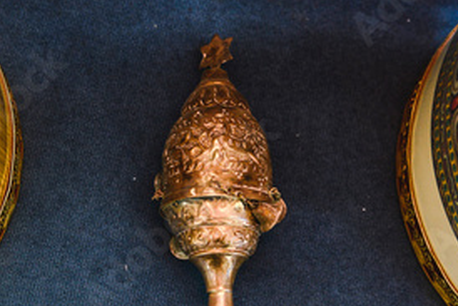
distance camera the embossed dome top
(Unit: inches) Leave out the unit.
=> 14.2
Please work out how wide the embossed dome top is. (Unit: inches) Leave out the unit.
=> 2.0
What's the end-to-end length of the embossed dome top in inches? Leave out the unit.
=> 3.2
